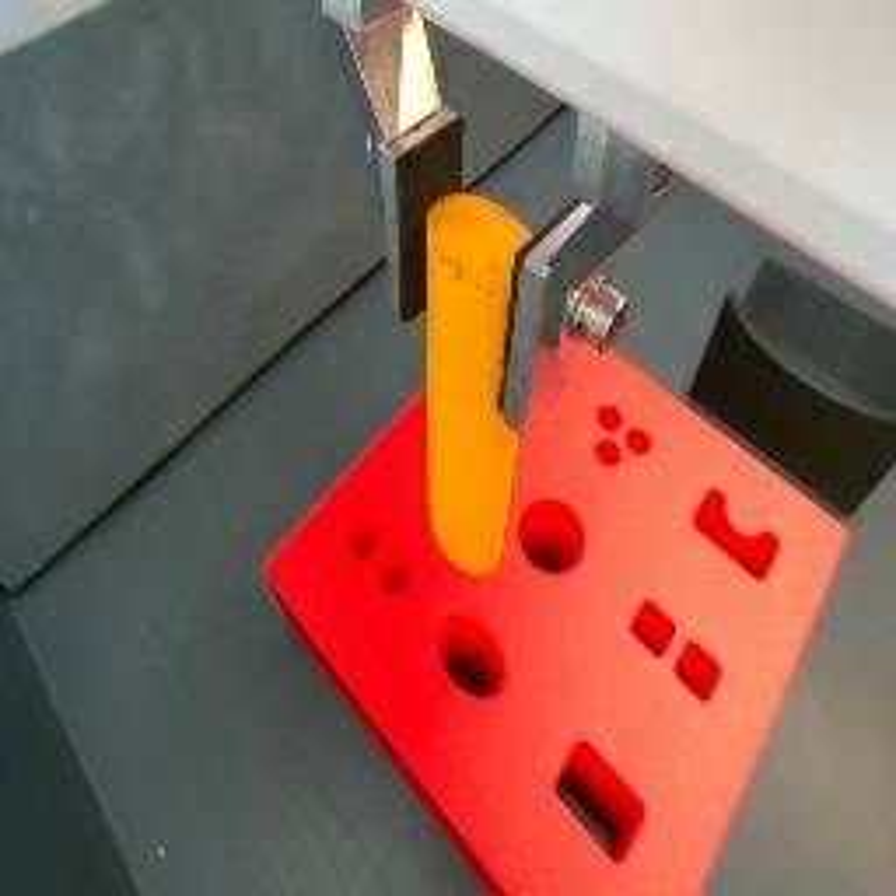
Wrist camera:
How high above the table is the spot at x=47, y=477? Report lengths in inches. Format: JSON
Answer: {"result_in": 1.3}
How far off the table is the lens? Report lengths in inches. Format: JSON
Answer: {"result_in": 12.5}
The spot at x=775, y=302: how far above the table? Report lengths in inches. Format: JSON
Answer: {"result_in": 0.7}
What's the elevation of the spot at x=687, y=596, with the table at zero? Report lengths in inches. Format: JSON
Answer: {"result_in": 1.9}
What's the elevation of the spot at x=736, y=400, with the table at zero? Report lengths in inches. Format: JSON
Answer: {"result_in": 0.7}
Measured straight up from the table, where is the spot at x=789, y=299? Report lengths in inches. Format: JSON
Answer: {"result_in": 0.9}
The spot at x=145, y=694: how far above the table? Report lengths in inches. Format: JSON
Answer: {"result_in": 0.0}
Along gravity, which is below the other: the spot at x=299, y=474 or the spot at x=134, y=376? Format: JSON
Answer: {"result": "spot at x=299, y=474"}
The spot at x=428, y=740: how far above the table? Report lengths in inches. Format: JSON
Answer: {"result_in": 1.9}
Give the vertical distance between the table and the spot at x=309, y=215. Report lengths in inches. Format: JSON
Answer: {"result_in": 1.9}
